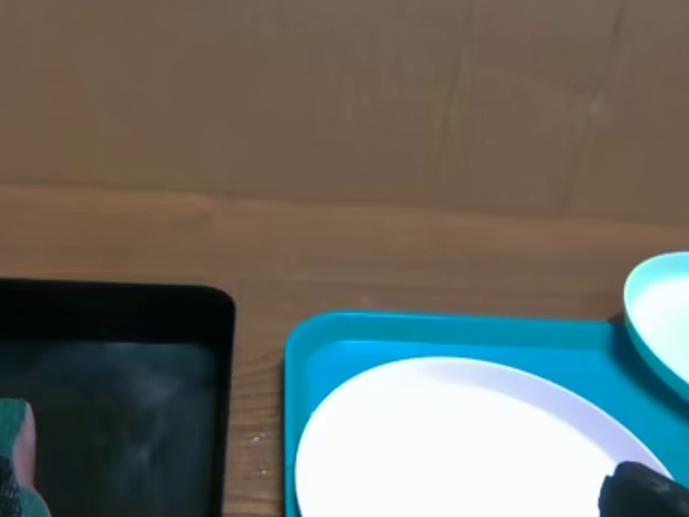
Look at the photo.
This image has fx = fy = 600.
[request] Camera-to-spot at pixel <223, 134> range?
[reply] About 23.2 in.
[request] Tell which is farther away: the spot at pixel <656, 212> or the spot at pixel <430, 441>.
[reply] The spot at pixel <656, 212>.
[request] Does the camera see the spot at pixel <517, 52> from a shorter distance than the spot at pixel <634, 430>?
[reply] No.
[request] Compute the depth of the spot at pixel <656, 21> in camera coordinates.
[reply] About 22.7 in.
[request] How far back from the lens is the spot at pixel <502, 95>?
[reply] About 23.5 in.
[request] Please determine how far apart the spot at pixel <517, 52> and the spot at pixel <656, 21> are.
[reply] About 5.1 in.
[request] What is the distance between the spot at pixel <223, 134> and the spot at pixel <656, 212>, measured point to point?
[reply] About 18.5 in.
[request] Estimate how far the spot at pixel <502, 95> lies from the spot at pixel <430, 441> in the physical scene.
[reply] About 15.3 in.
